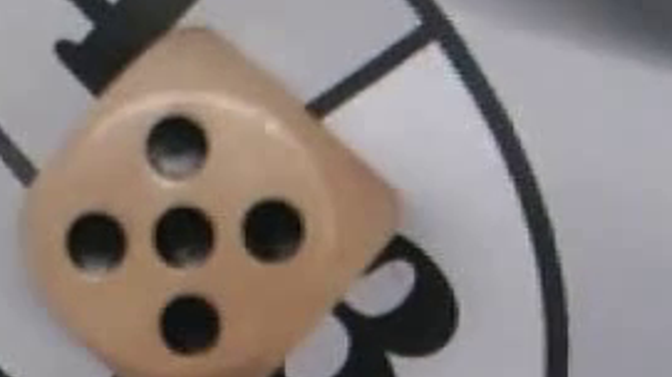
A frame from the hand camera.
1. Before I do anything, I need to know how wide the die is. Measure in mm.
28
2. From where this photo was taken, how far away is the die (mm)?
110
